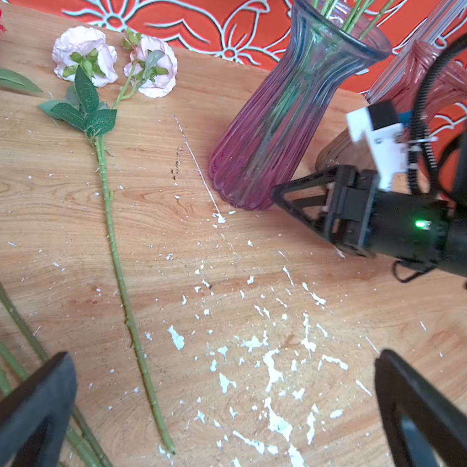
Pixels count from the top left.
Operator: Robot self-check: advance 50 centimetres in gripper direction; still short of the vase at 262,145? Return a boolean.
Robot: False
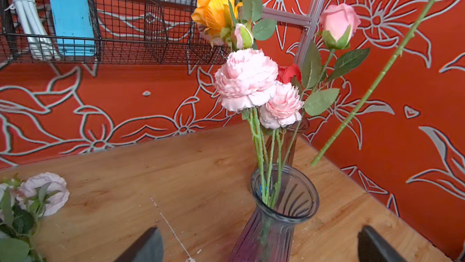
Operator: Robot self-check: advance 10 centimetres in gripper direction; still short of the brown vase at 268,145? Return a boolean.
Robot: True
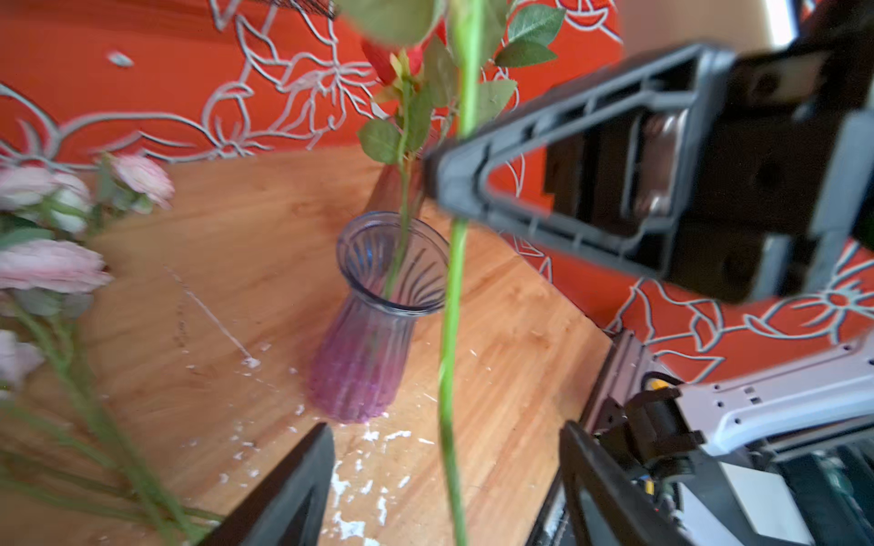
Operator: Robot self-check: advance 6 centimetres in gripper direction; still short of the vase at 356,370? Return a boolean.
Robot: True
